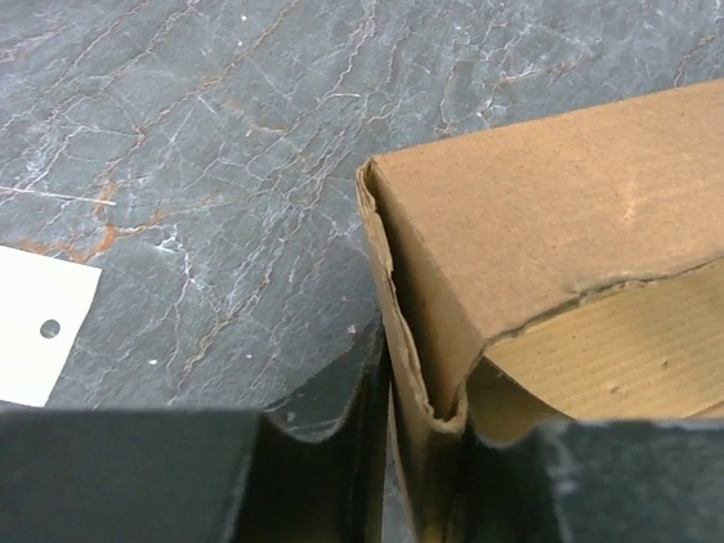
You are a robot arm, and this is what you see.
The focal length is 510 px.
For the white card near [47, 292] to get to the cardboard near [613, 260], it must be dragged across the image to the right.
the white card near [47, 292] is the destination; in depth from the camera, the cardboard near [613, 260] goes farther
